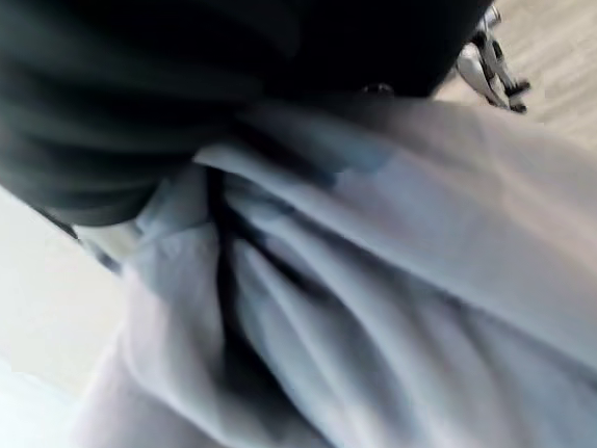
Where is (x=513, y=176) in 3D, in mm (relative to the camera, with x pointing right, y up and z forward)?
(46, 10, 72)

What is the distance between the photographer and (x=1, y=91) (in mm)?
48

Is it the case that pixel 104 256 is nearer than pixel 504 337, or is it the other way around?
pixel 504 337

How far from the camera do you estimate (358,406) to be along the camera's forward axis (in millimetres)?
66

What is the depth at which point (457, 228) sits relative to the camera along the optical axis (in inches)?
2.65

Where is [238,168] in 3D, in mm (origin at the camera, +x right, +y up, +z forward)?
(-13, 12, 70)

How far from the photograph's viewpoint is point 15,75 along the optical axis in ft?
0.15

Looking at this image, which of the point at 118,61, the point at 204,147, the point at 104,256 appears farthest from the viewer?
the point at 104,256

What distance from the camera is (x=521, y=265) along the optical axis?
65 millimetres

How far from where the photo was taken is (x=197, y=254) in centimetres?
7.2

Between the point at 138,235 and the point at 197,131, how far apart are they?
31 millimetres

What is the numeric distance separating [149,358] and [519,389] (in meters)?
0.07

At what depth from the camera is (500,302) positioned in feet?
0.21

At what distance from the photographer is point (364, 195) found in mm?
71

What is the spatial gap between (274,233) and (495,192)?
0.05m

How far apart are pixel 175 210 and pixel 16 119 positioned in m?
0.03

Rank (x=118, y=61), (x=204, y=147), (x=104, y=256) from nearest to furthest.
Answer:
(x=118, y=61) < (x=204, y=147) < (x=104, y=256)

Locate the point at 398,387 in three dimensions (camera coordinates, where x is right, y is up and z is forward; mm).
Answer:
(20, -33, 65)

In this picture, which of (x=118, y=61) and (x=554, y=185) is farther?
(x=554, y=185)

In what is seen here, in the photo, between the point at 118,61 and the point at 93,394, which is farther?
the point at 93,394

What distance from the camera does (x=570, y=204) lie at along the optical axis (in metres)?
0.07
